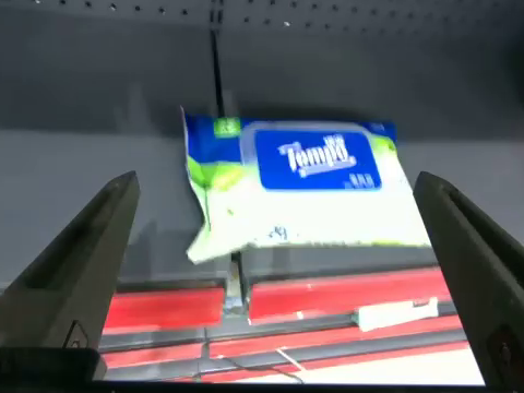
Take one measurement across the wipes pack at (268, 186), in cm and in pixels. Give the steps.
Physical size ≈ 17.3 cm
Opposite edges: (193, 188), (408, 183)
Size in the image = √((408 - 193)² + (188 - 183)²) = 215 px
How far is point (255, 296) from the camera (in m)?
0.283
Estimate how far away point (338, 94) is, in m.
0.394
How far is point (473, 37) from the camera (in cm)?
45.9
